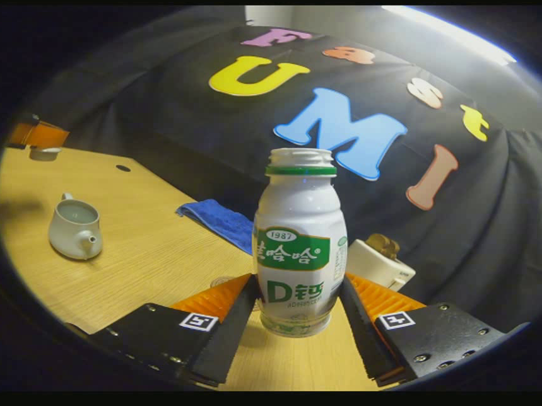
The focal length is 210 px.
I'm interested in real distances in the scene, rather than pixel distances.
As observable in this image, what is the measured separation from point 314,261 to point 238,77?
2.539 feet

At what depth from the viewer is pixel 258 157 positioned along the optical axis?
0.609 meters

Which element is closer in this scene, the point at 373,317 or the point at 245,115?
the point at 373,317

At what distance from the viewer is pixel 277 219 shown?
10.5 cm

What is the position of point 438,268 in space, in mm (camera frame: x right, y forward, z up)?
(565, 499, -241)

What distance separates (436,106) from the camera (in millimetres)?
501

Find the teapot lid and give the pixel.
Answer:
[43,152]

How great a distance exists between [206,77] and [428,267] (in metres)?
1.124

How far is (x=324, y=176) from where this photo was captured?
10.5 cm

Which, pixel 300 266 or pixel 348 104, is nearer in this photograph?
pixel 300 266

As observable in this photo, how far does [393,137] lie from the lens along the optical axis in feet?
1.745

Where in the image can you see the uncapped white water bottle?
(300,248)

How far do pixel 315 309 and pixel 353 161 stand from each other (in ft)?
1.757

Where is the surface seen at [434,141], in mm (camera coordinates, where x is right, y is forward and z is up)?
(531, 505, 249)

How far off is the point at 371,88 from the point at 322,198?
697 mm

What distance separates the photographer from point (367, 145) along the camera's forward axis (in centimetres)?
54.6

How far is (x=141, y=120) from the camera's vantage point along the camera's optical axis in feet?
2.308

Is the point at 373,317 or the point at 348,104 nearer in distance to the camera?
the point at 373,317

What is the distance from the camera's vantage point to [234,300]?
102 mm

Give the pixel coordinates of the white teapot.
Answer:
(74, 226)
